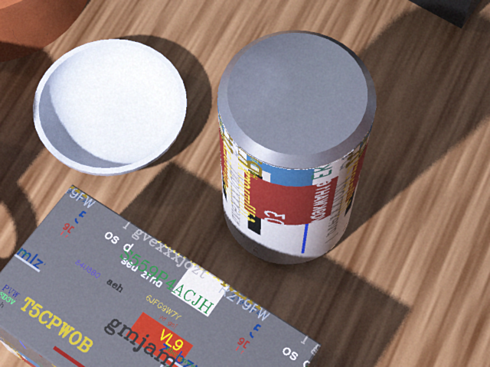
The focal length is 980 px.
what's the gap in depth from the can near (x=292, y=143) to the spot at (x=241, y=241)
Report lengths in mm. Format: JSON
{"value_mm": 102}

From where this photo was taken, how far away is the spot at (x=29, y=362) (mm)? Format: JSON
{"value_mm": 471}

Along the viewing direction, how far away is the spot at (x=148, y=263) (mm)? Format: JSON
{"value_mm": 428}

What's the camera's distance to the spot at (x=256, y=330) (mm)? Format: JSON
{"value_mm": 415}

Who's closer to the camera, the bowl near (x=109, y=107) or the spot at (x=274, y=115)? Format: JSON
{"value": "spot at (x=274, y=115)"}

